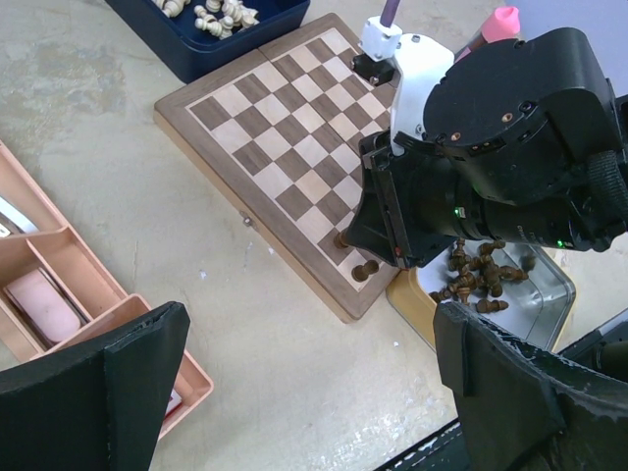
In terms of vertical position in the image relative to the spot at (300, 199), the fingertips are further down.
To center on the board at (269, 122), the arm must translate left.
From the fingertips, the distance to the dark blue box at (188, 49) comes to 36.0 cm.
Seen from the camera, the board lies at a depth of 44.7 cm.
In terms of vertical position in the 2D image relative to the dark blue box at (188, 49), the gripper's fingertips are further down.
